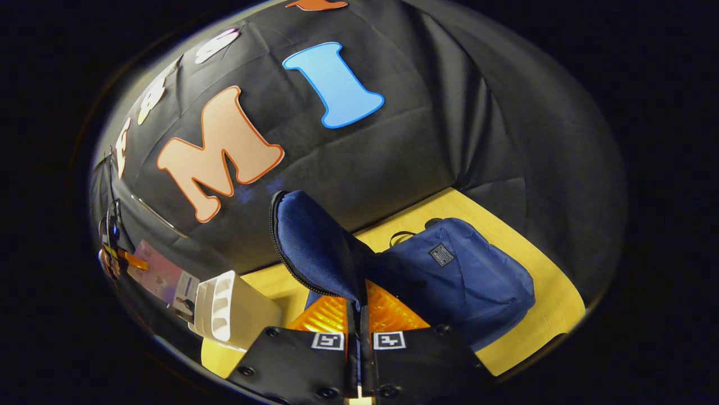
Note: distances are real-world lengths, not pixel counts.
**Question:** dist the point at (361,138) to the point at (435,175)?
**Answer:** 24.8 centimetres.

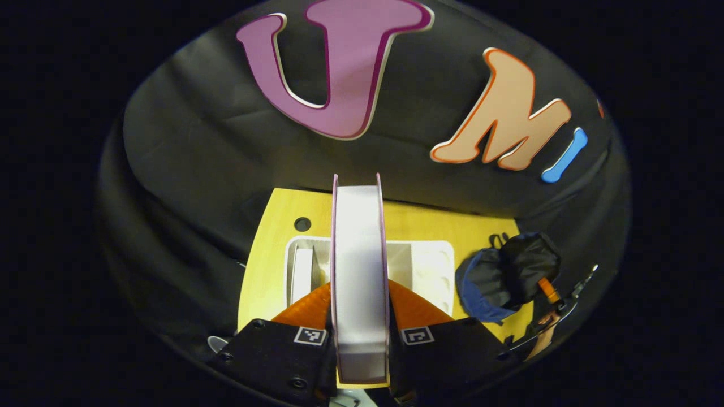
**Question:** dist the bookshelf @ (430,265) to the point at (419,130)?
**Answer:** 30.4 centimetres.

